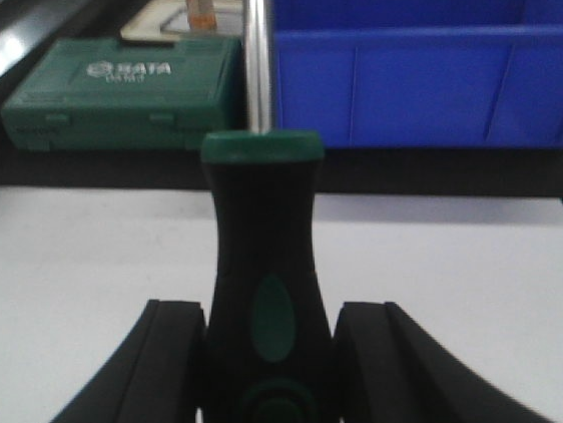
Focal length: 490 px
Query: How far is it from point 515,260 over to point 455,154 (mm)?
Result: 184 mm
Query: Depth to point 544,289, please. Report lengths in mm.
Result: 575 mm
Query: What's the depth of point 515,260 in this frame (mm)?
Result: 611 mm
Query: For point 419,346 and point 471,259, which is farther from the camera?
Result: point 471,259
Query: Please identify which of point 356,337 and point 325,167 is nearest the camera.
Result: point 356,337
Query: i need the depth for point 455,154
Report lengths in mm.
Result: 725 mm
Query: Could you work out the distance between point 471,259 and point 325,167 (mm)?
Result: 236 mm
